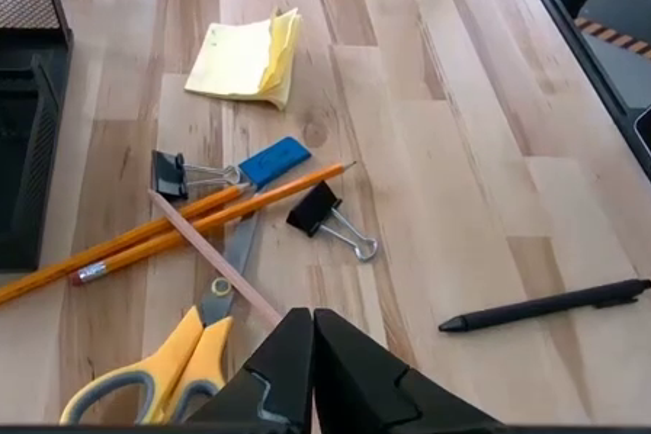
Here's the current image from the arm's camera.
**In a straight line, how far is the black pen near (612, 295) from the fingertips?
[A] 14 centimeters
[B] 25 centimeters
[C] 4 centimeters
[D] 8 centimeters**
B

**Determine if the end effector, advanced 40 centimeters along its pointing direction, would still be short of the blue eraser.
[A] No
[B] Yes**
A

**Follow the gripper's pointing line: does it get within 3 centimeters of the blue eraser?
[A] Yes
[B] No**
A

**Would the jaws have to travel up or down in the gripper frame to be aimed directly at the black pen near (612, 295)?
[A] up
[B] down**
B

